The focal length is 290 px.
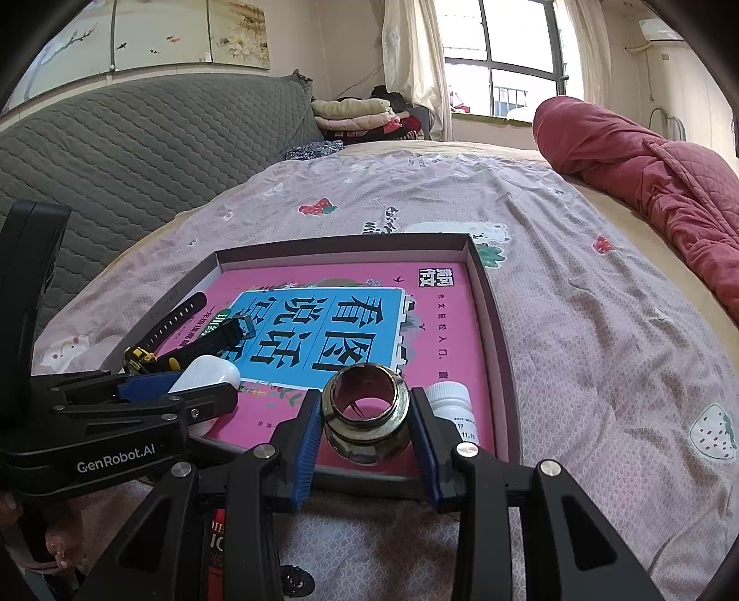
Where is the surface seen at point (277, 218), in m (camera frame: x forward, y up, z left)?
(0.467, 0.188, 0.160)

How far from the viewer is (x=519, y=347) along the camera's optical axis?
0.572 feet

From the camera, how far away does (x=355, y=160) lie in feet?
2.66

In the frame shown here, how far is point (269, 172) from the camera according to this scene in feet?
2.44

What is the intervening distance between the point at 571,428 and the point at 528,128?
2.99 meters

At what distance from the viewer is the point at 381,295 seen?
0.785 feet

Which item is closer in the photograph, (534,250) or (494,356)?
(494,356)

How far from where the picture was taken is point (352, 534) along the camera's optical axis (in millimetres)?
107

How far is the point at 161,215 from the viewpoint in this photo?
629 millimetres

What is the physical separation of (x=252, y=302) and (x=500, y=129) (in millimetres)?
2892

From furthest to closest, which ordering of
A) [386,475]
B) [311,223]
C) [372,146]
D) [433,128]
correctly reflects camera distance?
[433,128]
[372,146]
[311,223]
[386,475]

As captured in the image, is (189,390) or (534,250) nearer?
(189,390)

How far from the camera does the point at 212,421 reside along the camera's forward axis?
141mm

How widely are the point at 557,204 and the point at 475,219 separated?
200 mm

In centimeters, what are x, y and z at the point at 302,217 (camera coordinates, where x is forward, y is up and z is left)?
(45.4, 18.1, 11.1)

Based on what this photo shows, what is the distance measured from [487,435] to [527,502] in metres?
0.07

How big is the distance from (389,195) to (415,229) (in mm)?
163

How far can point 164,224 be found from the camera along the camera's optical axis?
0.64m

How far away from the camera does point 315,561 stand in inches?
3.82

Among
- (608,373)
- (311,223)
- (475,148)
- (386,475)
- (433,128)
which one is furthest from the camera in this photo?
(433,128)

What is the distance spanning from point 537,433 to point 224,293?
1.006 ft

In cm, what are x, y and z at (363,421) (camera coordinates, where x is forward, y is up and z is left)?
(10.1, -3.6, 0.1)

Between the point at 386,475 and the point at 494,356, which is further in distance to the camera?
the point at 494,356
